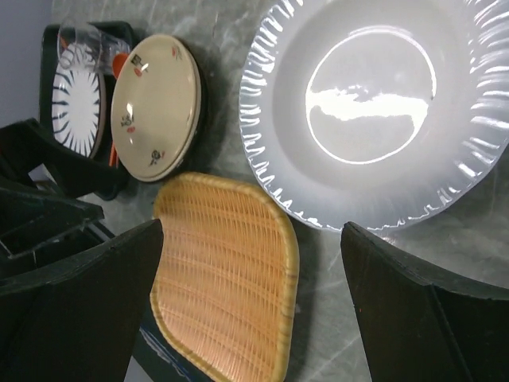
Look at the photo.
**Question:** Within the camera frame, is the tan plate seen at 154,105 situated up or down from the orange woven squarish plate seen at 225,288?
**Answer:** up

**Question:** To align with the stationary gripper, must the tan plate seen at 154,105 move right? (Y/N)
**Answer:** Y

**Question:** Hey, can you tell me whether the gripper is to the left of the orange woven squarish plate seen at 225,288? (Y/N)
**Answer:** N

